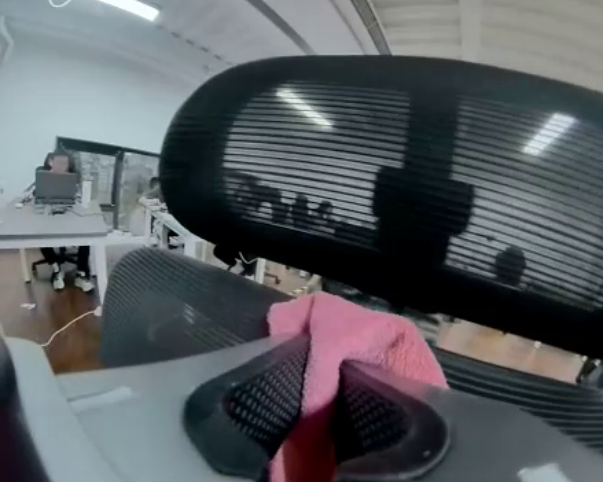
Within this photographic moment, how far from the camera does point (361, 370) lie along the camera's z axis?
0.09 m

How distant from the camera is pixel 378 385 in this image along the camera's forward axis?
7.3 centimetres

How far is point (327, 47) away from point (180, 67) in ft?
5.64

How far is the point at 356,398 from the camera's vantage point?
0.08 m

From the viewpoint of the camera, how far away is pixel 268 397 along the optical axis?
0.08 meters

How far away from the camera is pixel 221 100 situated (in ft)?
0.38

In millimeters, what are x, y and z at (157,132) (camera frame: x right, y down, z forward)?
(-2052, -1490, 2416)

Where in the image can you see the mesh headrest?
[431,198]

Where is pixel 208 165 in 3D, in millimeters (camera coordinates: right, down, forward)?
(-62, -49, 127)

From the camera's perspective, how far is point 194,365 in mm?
63

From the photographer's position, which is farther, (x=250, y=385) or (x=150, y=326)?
(x=150, y=326)

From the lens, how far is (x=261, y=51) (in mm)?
2070

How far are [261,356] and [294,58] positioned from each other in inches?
6.41

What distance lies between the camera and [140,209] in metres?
2.68

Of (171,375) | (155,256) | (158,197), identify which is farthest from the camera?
(158,197)

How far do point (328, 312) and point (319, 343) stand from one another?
1.8 centimetres

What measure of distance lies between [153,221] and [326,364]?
8.054 feet

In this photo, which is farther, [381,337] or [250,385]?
[381,337]

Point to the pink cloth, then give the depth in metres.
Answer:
(335, 371), 0.096 metres
